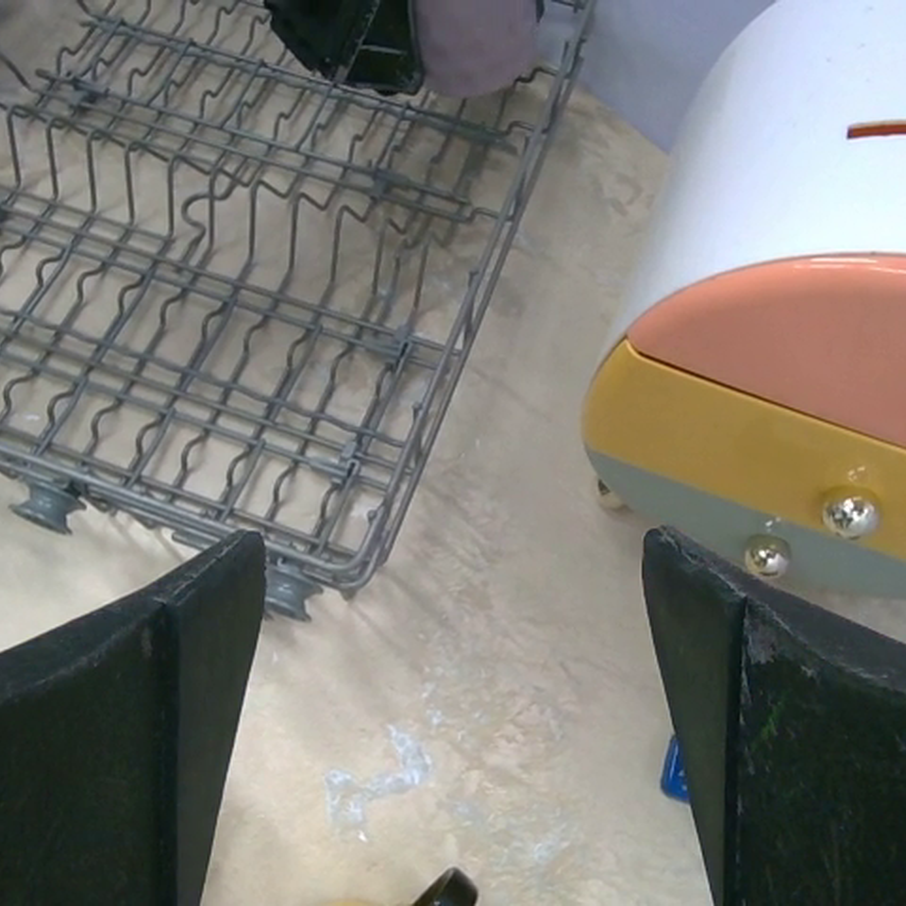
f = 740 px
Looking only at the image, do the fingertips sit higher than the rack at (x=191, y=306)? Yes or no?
No.

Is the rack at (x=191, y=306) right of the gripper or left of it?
Pretty sure it's left.

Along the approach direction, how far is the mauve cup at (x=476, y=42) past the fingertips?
391 millimetres from the fingertips.

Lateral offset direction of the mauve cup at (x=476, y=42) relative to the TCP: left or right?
Hmm, right.

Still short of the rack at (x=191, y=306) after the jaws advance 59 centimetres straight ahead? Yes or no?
No

